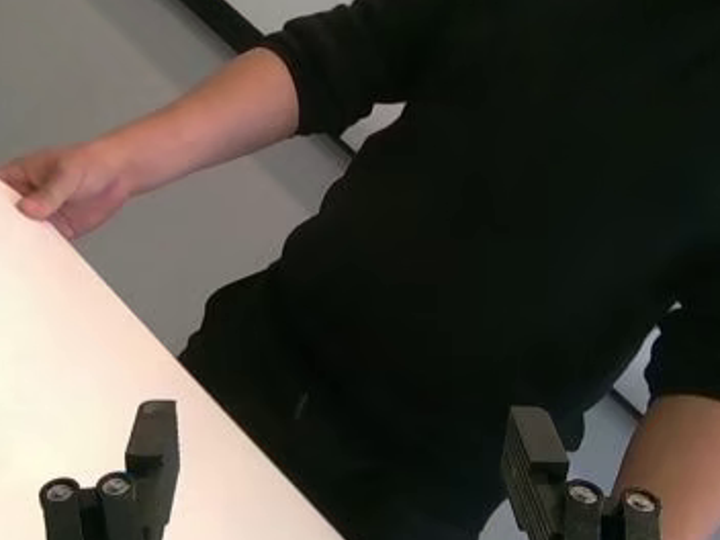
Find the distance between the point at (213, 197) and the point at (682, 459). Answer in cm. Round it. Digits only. 99
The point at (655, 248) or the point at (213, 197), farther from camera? point at (213, 197)
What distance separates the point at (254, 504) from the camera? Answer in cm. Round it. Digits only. 54
